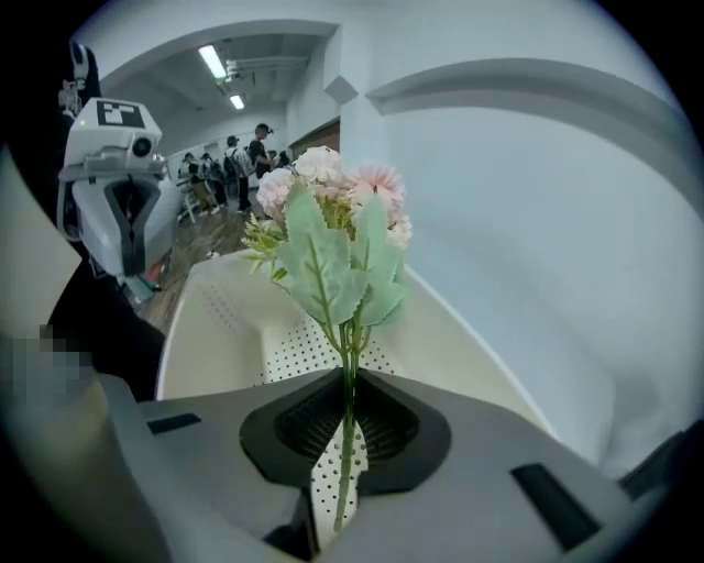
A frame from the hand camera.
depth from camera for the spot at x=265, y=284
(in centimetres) 22.7 cm
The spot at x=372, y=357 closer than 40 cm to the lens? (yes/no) yes
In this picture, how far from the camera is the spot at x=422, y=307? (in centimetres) 17.4 cm
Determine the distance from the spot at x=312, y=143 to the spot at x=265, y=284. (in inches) 134.7 in
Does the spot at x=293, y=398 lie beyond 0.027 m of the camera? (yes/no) yes
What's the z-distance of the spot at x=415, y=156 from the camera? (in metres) 0.798 m
